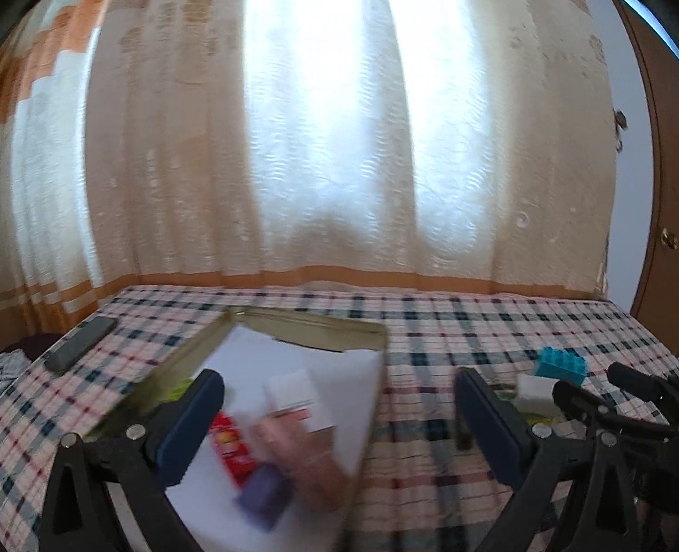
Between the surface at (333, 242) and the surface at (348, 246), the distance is 28 millimeters.
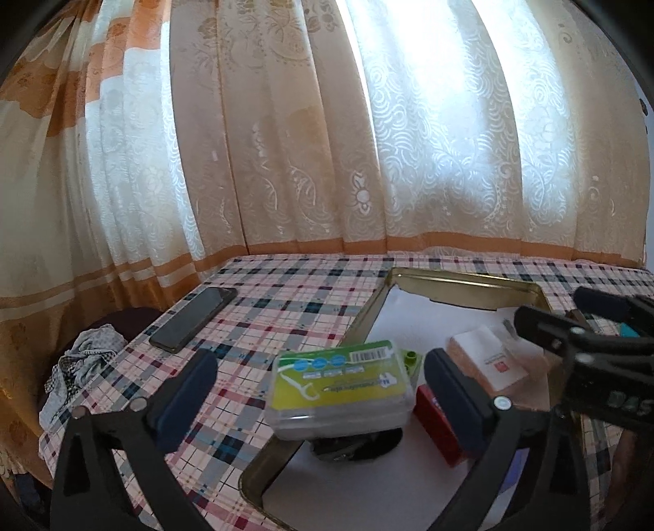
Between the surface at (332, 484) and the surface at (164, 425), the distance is 126 millimeters.
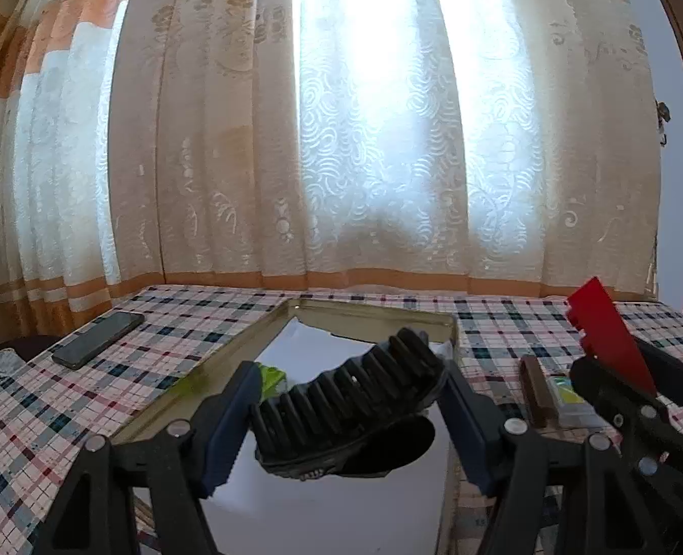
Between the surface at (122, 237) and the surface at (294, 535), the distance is 623 millimeters.
